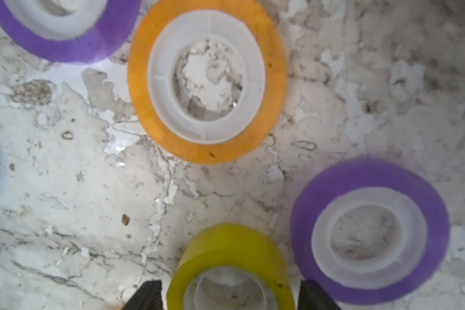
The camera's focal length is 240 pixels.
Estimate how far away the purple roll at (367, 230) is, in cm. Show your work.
Real span ≈ 5.5 cm
Edge pixels: (306, 186), (430, 277)
Span in the image = √((430 − 306)² + (277 − 186)²) = 154 px
Distance from the camera = focal length × real span ÷ span in the image = 240 × 5.5 ÷ 154 = 8.6 cm
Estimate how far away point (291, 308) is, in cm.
8.8
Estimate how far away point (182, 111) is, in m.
0.086
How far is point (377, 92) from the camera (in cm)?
8.3
